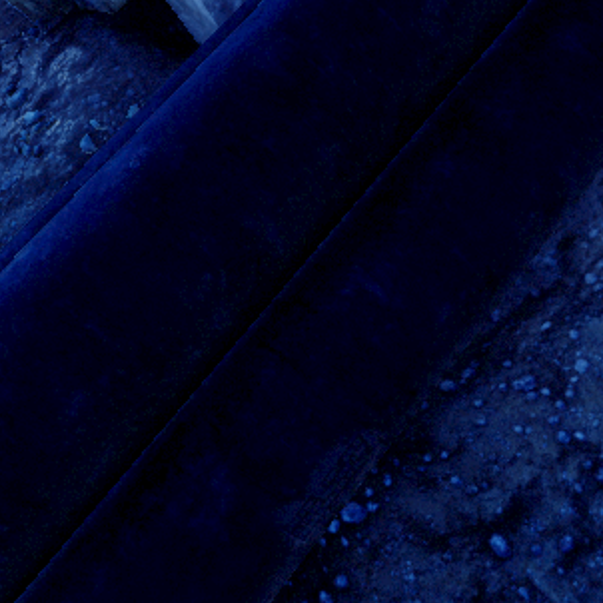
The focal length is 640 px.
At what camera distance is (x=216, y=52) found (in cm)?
203

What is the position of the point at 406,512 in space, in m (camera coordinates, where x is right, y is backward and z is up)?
(0.46, -2.75, -0.89)

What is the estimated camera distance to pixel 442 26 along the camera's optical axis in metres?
2.00

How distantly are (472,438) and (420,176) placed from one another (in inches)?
49.7

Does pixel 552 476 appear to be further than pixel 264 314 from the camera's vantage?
Yes

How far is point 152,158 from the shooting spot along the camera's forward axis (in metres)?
1.88

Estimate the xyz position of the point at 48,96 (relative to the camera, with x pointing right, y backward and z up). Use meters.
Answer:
(-1.98, -5.16, 1.64)

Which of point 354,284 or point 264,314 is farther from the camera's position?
point 264,314

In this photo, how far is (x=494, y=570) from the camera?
2580 millimetres

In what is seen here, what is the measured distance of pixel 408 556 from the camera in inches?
106

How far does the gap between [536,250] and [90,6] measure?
4.55m

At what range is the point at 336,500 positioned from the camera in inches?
86.8

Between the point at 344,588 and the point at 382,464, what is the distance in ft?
1.71

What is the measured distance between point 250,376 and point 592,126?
5.04ft

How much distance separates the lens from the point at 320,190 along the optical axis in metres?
1.98

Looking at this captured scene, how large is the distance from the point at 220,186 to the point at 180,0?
129 inches

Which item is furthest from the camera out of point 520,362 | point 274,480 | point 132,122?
point 132,122

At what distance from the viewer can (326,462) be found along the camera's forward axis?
2117mm

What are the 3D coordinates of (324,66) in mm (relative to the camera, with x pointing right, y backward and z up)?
(76, -1893, 713)

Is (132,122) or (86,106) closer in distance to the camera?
(132,122)

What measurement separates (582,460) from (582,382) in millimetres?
348

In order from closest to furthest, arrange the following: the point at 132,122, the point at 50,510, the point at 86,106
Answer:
the point at 50,510 → the point at 132,122 → the point at 86,106

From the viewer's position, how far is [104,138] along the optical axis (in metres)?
4.91
